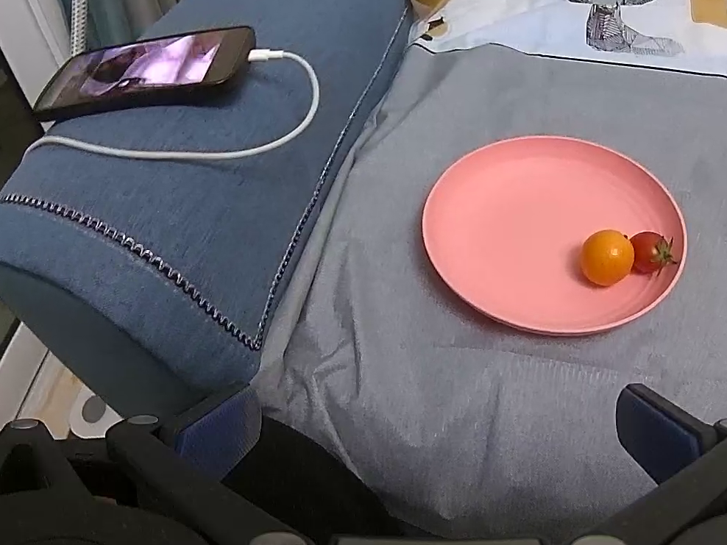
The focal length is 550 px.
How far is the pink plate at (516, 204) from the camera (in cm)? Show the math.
True size ≈ 19.7 cm
Opposite edges: (422, 227), (685, 243)
Apparent size = sqrt((685 - 422)^2 + (243 - 227)^2) = 263 px
Distance = focal length * true size / apparent size = 550 * 19.7 / 263 = 41.2 cm
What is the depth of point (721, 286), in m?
0.37
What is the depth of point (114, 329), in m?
0.24
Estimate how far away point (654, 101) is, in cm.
53.2
